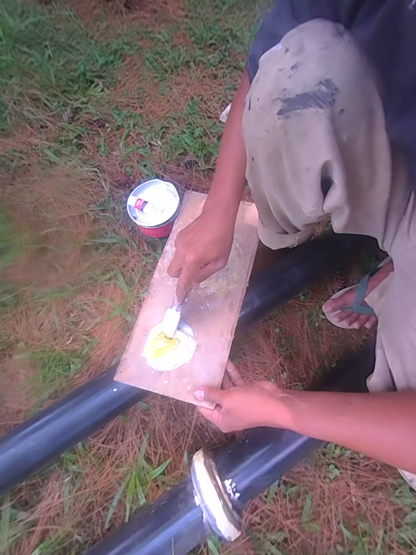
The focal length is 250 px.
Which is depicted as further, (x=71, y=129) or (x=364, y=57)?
(x=71, y=129)

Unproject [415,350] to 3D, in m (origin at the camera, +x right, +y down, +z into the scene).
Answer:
(0.294, 0.103, 0.350)

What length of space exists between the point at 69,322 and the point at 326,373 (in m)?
0.610

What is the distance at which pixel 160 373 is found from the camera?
16.33 inches

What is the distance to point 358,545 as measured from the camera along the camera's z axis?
0.472m

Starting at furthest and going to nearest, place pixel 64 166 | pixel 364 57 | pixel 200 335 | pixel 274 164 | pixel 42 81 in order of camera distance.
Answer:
pixel 42 81 > pixel 64 166 > pixel 200 335 > pixel 274 164 > pixel 364 57

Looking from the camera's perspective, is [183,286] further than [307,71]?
Yes

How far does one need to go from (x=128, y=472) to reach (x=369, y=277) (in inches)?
27.03

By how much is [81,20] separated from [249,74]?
3.407 feet

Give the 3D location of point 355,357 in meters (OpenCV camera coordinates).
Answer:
(0.322, 0.174, 0.540)

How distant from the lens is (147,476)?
48.5cm

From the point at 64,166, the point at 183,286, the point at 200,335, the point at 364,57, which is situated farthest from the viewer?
the point at 64,166

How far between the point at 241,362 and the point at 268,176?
1.335ft

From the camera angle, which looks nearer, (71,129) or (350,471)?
(350,471)

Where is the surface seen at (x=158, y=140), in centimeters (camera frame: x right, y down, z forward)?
(-15.3, -42.1, 76.0)

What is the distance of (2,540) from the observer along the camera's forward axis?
17.87 inches

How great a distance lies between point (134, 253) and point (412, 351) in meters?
0.593

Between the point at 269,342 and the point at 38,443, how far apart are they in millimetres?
489

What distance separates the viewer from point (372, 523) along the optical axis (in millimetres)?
488

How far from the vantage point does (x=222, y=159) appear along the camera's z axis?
1.324ft

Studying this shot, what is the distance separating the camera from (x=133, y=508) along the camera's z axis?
459mm

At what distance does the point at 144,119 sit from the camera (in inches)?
30.93

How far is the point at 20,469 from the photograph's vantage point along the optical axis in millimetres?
430
